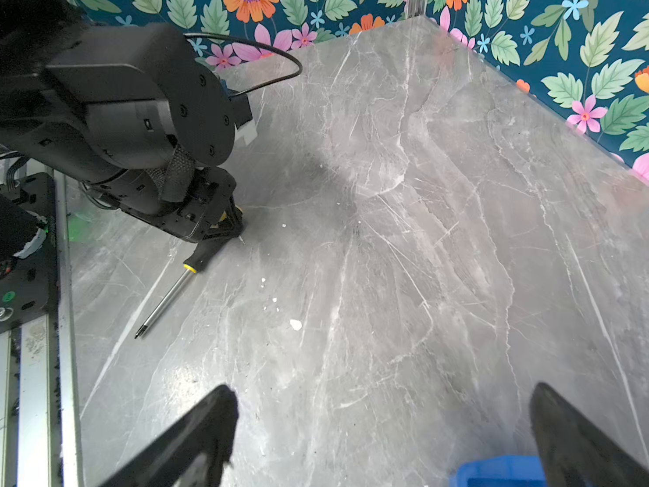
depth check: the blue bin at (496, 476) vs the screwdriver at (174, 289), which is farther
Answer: the screwdriver
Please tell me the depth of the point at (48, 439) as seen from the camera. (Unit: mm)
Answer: 302 millimeters
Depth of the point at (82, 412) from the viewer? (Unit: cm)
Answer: 31.0 centimeters
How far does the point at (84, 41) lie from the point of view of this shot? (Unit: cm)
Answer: 17.4 centimeters
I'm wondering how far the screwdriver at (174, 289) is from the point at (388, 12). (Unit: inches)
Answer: 28.1 inches
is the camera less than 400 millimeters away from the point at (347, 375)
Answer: yes
